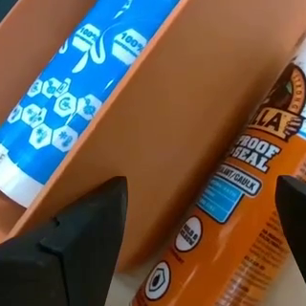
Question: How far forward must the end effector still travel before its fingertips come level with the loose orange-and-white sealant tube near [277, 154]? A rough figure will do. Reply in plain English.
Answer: 0.03 m ahead.

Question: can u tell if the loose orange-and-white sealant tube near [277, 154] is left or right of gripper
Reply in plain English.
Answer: Hmm, right.

